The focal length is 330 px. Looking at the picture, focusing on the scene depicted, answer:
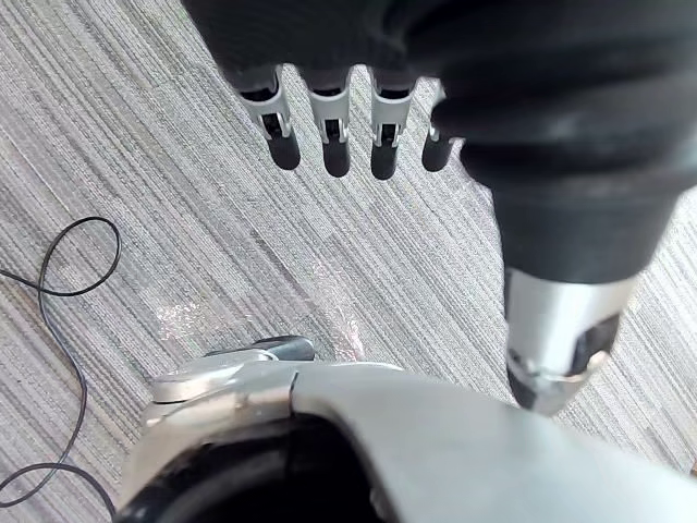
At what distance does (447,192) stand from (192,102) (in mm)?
518

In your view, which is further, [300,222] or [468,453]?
[300,222]

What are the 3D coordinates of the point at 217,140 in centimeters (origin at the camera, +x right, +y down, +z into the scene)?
(-24.7, -22.9, 58.0)

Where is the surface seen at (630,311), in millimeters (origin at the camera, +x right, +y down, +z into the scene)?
(669, 101, 807)

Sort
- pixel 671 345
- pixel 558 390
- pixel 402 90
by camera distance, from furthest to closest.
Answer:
1. pixel 671 345
2. pixel 402 90
3. pixel 558 390

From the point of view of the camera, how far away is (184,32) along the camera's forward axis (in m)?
0.587

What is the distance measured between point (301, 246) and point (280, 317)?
0.435ft

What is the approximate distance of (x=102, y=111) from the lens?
1.757 feet

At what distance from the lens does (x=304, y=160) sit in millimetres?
626

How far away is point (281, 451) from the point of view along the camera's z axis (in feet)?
0.351

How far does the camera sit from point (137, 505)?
74mm

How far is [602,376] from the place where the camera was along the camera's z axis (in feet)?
2.484

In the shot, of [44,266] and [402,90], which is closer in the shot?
[402,90]

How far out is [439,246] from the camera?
69.1 cm

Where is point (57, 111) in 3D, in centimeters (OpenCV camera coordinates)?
(-47.7, -25.1, 51.8)

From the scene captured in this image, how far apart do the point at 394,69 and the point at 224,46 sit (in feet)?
0.145

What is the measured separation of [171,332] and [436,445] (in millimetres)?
548

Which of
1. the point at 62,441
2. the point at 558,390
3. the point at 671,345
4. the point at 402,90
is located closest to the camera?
the point at 558,390

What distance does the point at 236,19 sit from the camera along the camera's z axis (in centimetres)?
7.5

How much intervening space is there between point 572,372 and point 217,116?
26.10 inches

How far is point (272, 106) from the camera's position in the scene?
138 mm

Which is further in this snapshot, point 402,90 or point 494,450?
point 402,90

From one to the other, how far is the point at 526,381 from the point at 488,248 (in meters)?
0.700
